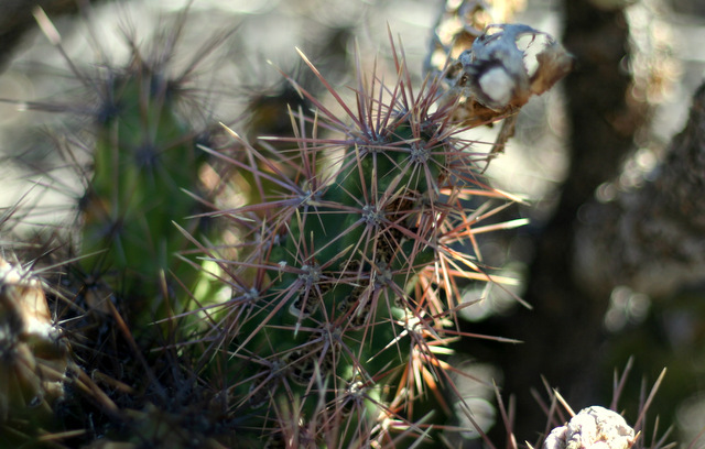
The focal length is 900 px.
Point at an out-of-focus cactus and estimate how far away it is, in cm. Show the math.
Location: (141, 192)
Endpoints: (141, 59), (141, 324)
Size in pixels = 324 - 59 = 265 px
Physical size: about 9.0 cm
Depth = focal length * physical size / size in pixels = 900 * 9.0 / 265 = 30.6 cm
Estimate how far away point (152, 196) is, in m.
0.307
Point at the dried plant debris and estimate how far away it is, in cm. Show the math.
Location: (503, 73)
Endpoints: (445, 102), (559, 43)
Size in pixels = sqrt((559 - 445)^2 + (102 - 43)^2) = 128 px
Physical size: about 3.3 cm
Depth = focal length * physical size / size in pixels = 900 * 3.3 / 128 = 23.2 cm
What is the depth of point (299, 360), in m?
0.244
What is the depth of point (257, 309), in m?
0.259
